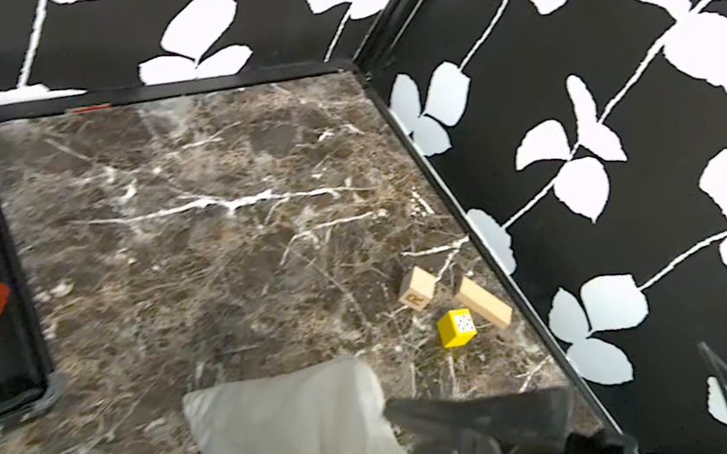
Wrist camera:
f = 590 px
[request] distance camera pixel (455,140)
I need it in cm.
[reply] Maybe 87.9 cm.
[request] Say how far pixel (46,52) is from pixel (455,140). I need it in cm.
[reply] Just about 52.1 cm.
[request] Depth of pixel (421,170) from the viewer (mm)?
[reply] 840 mm or so.
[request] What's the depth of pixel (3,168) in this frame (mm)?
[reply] Pixel (3,168) sits about 576 mm away.
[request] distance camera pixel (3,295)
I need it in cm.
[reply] About 50.1 cm.
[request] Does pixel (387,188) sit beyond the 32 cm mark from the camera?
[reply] Yes.
